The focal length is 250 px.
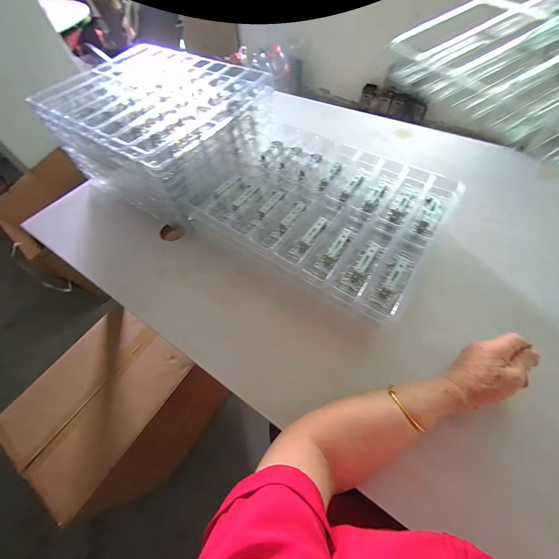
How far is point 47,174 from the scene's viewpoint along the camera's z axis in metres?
1.33

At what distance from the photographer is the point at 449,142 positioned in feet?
2.17

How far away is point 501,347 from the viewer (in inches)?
13.12

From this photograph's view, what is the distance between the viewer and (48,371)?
71.5 cm

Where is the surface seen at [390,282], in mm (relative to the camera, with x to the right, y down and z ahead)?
(171, 5, 378)

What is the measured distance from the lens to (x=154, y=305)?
0.49 meters

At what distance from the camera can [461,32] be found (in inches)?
14.40

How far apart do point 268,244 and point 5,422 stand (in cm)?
83.7

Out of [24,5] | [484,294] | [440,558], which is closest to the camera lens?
[440,558]

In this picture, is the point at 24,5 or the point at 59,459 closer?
the point at 59,459

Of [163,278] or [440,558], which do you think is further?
[163,278]

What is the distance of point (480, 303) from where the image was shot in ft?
1.51

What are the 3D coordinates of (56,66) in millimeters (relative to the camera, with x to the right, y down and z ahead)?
(-1297, -1234, 1427)

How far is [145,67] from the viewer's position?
607mm

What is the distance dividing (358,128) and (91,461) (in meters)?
1.17

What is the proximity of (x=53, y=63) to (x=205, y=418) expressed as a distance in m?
2.09

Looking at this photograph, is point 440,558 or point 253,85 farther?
point 253,85

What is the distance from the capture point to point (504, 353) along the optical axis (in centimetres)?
33.1

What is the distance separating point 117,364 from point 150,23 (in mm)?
2347

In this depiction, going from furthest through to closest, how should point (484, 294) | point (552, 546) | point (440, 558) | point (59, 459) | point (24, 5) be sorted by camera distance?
1. point (24, 5)
2. point (59, 459)
3. point (484, 294)
4. point (552, 546)
5. point (440, 558)

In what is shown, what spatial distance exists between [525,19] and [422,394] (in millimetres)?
514

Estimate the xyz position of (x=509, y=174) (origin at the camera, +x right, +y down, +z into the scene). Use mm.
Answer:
(534, -245, 572)

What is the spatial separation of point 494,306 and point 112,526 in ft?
4.87
